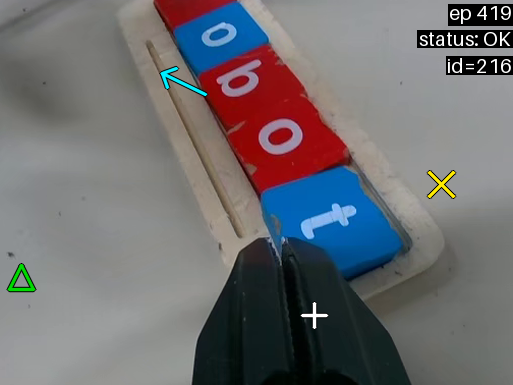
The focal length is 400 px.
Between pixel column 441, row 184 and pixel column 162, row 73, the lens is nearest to pixel column 441, row 184.
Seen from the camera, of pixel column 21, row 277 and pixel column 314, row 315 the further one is pixel column 21, row 277.
